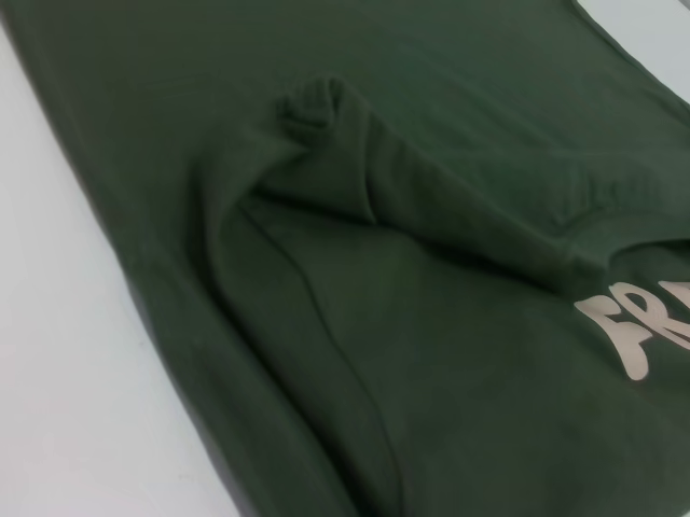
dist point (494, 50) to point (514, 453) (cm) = 32
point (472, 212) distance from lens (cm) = 28
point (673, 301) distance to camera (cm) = 35
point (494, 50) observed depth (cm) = 47
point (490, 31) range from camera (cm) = 49
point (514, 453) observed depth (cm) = 24
